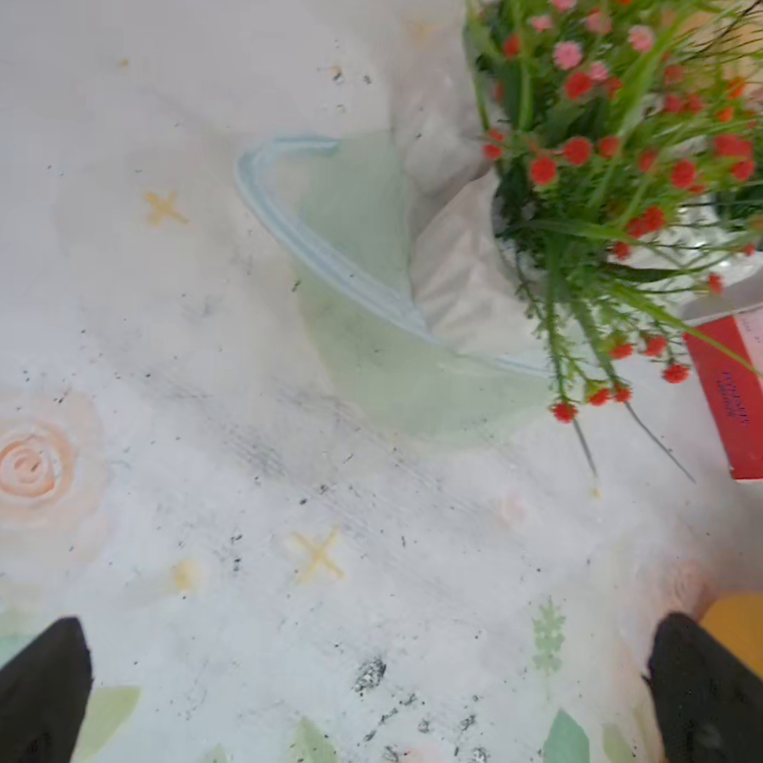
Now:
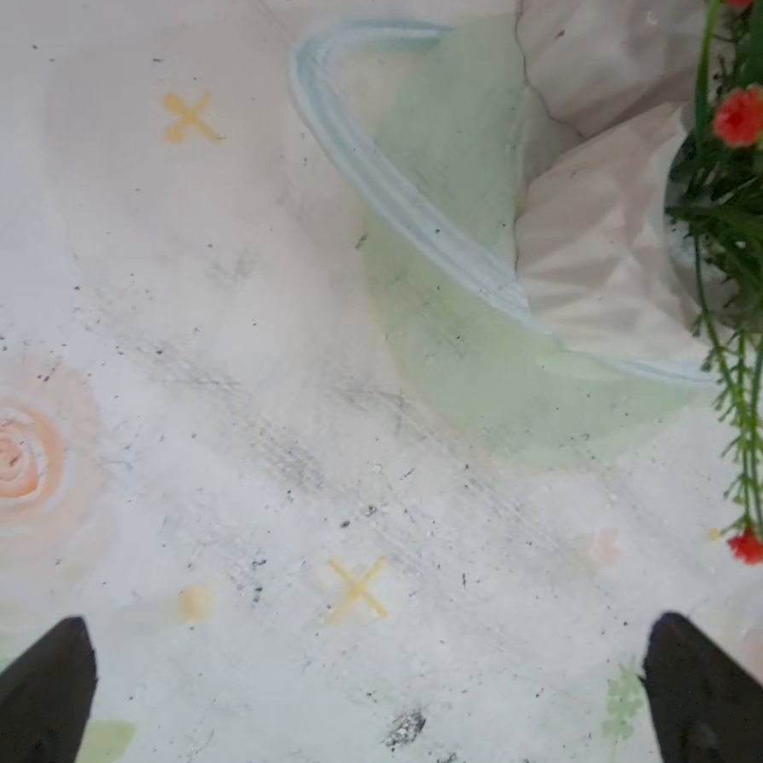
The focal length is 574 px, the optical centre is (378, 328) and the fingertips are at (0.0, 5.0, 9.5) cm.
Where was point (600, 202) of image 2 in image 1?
[455, 232]
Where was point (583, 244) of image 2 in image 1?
[449, 263]
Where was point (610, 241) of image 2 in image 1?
[465, 255]
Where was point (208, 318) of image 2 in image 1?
[185, 348]
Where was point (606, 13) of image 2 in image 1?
[444, 118]
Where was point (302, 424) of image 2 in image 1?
[262, 424]
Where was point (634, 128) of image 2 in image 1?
[469, 183]
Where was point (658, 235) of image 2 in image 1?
[491, 243]
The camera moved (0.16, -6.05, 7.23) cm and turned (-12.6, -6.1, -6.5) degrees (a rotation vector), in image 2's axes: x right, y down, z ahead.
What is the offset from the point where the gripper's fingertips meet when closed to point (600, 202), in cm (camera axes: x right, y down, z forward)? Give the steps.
Match in image 1: (455, 232)
Lens distortion: small
Corrected for the turn = (455, 232) rotated by (12.6, 6.1, 6.5) degrees = (544, 106)
Shift in y = 106 - 202 = -96 px
Pixels from centre = 106 - 328 = -222 px
Depth = (focal length * move down - pixels from centre * move ahead) / shift = (574 * (-6.05) - (-222) * 7.23) / (-96) = (-3472.7 - (-1605.06)) / (-96) = -1867.64 / (-96) = 19.5 cm
Right of the camera ~ 7.5 cm
Down from the camera ~ -4.0 cm
Offset = (right, down, depth) - fingertips = (7.5, -4.0, 19.5) - (0.0, 5.0, 9.5) = (7.5, -9.0, 10.0) cm
Between the fingers? no
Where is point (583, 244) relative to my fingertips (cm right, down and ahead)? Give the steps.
Match in image 1: (449, 263)
Lens distortion: small
Corrected for the turn = (449, 263) rotated by (12.6, 6.1, 6.5) degrees = (532, 140)
Shift in y = 140 - 244 = -104 px
Pixels from centre = 140 - 328 = -188 px
Depth = (focal length * move down - pixels from centre * move ahead) / shift = (574 * (-6.05) - (-188) * 7.23) / (-104) = (-3472.7 - (-1359.24)) / (-104) = -2113.46 / (-104) = 20.3 cm
Right of the camera ~ 7.3 cm
Down from the camera ~ -2.8 cm
Offset = (right, down, depth) - fingertips = (7.3, -2.8, 20.3) - (0.0, 5.0, 9.5) = (7.3, -7.8, 10.8) cm
Between the fingers? no
